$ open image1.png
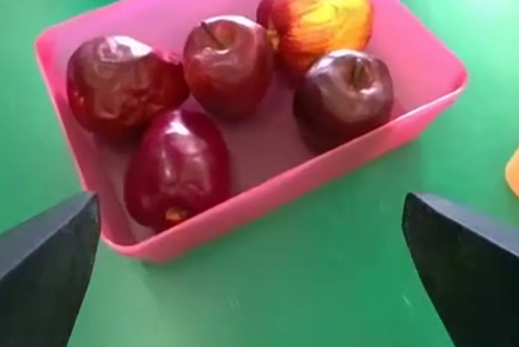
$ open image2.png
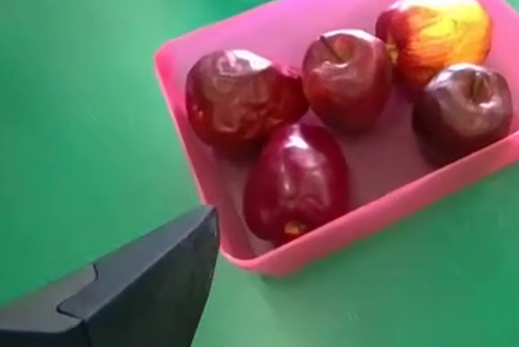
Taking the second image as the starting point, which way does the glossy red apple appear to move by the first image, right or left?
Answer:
Left.
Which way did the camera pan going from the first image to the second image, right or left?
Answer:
Left.
